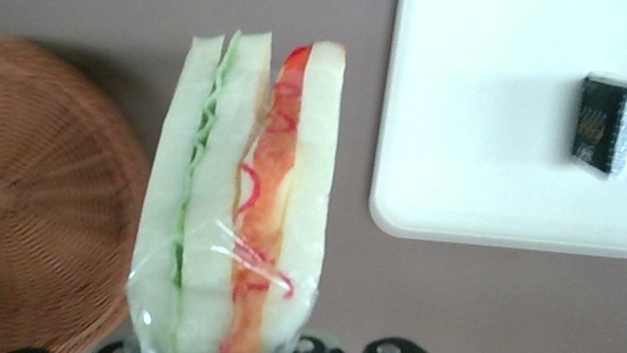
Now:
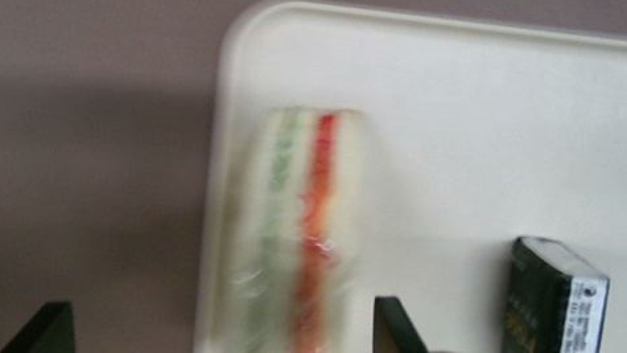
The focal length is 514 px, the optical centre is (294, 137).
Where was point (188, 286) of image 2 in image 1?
[370, 112]
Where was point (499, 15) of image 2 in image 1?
out of view
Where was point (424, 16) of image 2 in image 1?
out of view
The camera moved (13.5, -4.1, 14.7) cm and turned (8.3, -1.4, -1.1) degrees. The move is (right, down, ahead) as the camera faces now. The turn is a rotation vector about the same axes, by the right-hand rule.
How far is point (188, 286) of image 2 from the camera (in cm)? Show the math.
Match in image 1: (370, 112)
Lens distortion: small
Without the rotation = (370, 112) rotated by (-8.3, 1.4, 1.1) degrees = (383, 188)
Shift in x = 383 - 188 = 195 px
Pixels from centre = 383 - 294 = 89 px
Depth = (focal length * move right - pixels from centre * move ahead) / shift = (514 * 13.5 - 89 * 14.7) / 195 = (6939 - 1308.3) / 195 = 5630.7 / 195 = 28.9 cm
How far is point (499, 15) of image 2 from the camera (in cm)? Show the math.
Match in image 1: out of view, so can't triangulate
Depth by eye: about 26.4 cm
